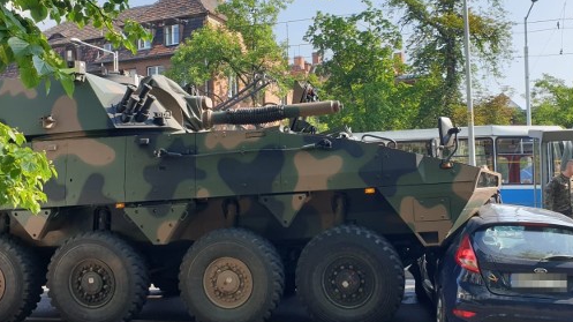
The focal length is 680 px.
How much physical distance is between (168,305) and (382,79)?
18.4m

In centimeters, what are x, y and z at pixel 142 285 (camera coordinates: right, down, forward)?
(-160, 139, 762)

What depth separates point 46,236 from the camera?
8.17m

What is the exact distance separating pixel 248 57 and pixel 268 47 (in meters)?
1.01

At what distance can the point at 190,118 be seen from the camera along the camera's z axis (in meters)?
9.07

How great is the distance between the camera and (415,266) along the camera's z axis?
8933mm

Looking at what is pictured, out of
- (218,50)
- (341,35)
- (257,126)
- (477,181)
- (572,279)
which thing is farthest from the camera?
(218,50)

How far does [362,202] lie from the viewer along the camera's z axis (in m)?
7.65

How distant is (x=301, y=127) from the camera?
9.10m

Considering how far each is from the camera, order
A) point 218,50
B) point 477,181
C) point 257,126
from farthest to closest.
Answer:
point 218,50, point 257,126, point 477,181

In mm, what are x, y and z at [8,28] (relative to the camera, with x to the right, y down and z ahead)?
(-1286, -614, 3218)

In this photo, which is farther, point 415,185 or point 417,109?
point 417,109

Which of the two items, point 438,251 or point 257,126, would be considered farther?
point 257,126

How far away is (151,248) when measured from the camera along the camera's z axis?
8.30 meters

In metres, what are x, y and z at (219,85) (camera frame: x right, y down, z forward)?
(-3.53, -3.96, 36.28)

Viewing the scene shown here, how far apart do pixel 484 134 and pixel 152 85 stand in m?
13.9

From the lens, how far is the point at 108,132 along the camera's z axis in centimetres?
805

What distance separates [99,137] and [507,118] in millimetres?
24151

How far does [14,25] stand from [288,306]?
21.3ft

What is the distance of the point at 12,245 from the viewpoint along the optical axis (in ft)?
26.3

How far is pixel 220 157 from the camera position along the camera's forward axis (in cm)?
761

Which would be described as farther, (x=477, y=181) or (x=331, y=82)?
(x=331, y=82)

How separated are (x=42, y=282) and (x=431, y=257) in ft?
15.2
